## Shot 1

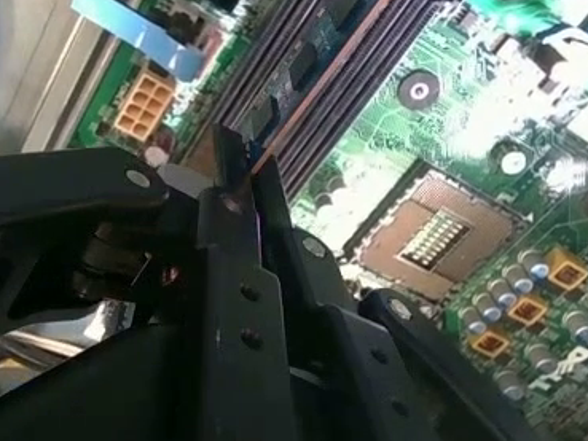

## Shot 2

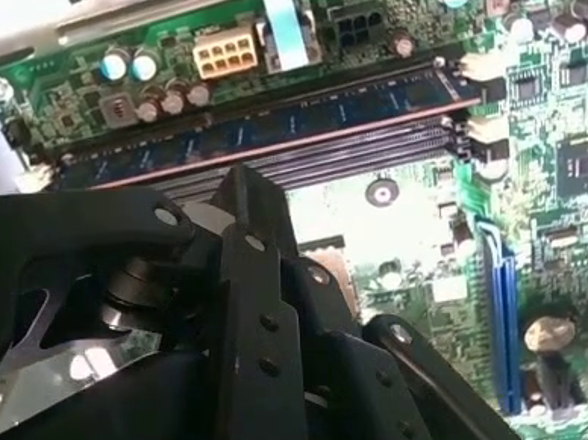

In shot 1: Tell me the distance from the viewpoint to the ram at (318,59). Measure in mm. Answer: approximately 170mm
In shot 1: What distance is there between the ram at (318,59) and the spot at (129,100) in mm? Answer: approximately 52mm
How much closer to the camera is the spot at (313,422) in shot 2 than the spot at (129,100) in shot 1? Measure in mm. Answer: 78mm
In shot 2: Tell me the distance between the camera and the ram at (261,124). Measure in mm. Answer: approximately 182mm
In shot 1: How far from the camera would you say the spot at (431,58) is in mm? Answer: approximately 179mm
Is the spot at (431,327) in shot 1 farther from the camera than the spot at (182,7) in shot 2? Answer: no
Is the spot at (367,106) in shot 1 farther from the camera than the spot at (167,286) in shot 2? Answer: yes
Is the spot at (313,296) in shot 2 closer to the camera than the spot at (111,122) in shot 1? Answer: yes
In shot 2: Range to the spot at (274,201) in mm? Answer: approximately 147mm
